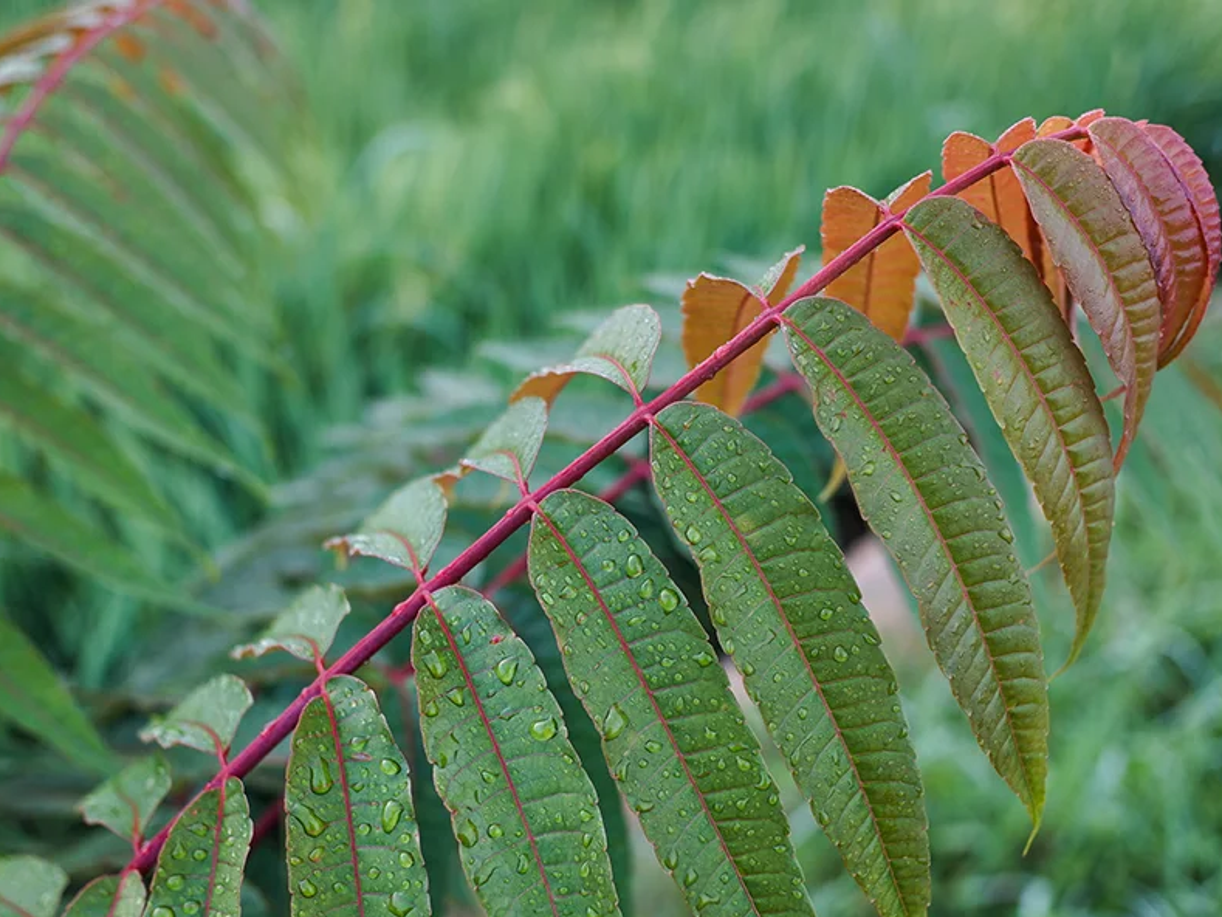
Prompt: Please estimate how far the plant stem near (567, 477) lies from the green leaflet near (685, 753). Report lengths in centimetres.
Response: roughly 3.8 cm

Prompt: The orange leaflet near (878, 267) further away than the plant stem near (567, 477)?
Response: yep

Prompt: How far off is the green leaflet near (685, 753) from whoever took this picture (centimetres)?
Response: roughly 17.9 cm

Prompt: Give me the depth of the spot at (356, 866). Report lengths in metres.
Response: roughly 0.181 m

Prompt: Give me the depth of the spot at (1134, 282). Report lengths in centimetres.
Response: roughly 18.3 cm

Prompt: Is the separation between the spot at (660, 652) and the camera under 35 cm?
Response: yep

